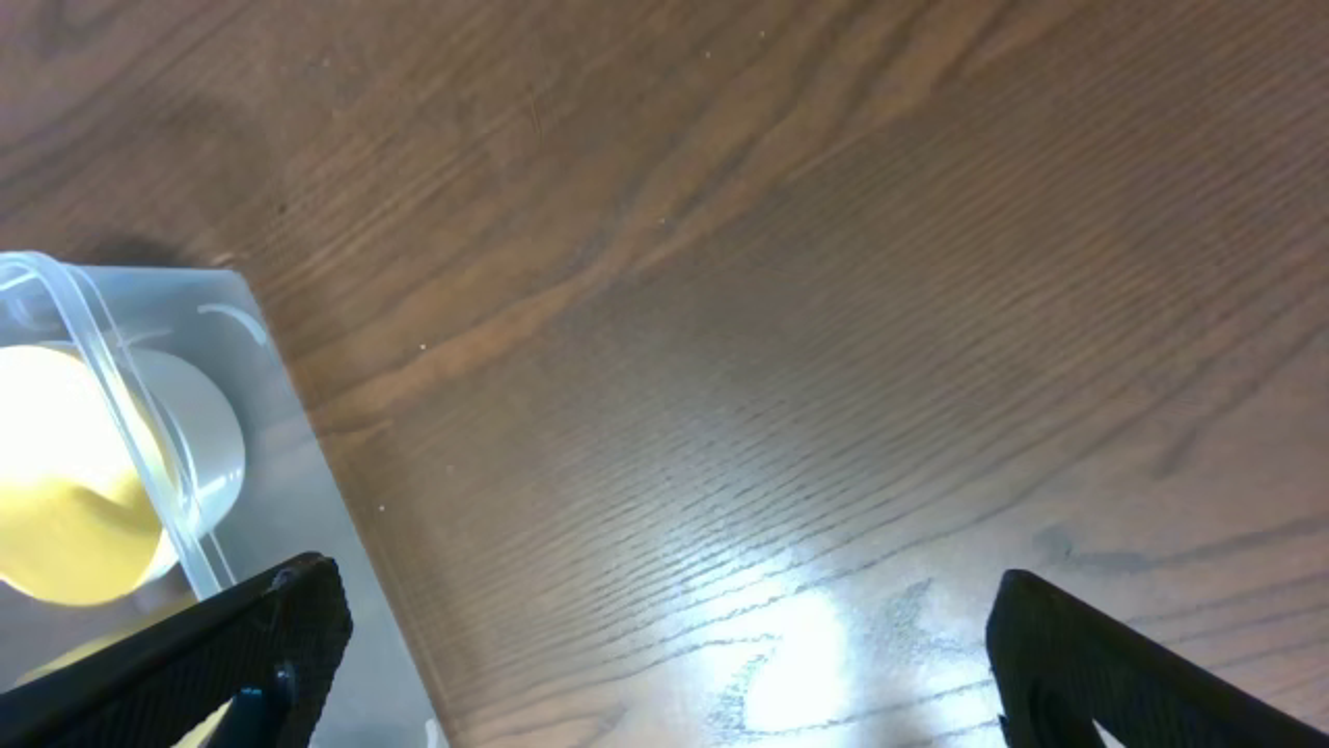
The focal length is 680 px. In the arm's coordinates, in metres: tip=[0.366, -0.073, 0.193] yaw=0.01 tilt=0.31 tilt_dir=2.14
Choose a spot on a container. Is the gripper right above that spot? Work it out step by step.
Container: pixel (163, 329)
Where the gripper would land: (740, 376)
Error right in the picture: about -0.232 m
Error up in the picture: about 0.021 m
Picture right, in the arm's axes = (cos(yaw), sin(yaw)) = (cos(0.01), sin(0.01)) = (1.000, 0.010)
Picture up, in the arm's axes = (-sin(yaw), cos(yaw)) = (-0.010, 1.000)
Move = error right * picture right + error up * picture up = -0.232 * (1.000, 0.010) + 0.021 * (-0.010, 1.000) = (-0.232, 0.019) m
New position = tip + move = (0.366, -0.073) + (-0.232, 0.019) = (0.134, -0.054) m
Length of the move = sqrt((-0.232)^2 + 0.019^2) = 0.233 m
Lined up (within 0.02 m)? 0.233 >= 0.02, so no
